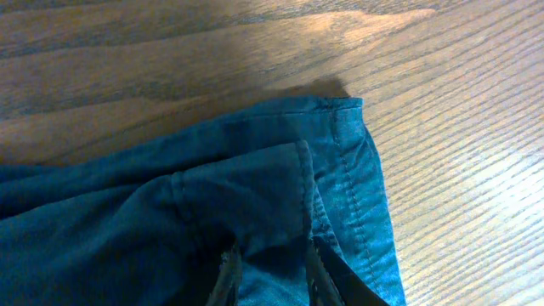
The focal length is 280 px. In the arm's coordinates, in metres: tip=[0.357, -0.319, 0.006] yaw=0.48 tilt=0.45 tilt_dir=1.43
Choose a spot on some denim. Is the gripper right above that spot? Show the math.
Denim: pixel (212, 191)
Going straight down, the gripper lands at: (267, 245)
Gap right in the picture ≈ -0.020 m
Gap up in the picture ≈ 0.020 m
Picture right, in the arm's axes = (cos(yaw), sin(yaw)) = (cos(0.48), sin(0.48)) = (0.887, 0.462)
Picture up, in the arm's axes = (-sin(yaw), cos(yaw)) = (-0.462, 0.887)
Move = gap right × picture right + gap up × picture up = -0.020 × (0.887, 0.462) + 0.020 × (-0.462, 0.887) = (-0.027, 0.009) m
Target = tip + move = (0.357, -0.319) + (-0.027, 0.009) = (0.330, -0.310) m
Length of the move = √((-0.027)² + 0.009²) = 0.028 m
Lined up (within 0.02 m)? 0.028 ≥ 0.02, so no
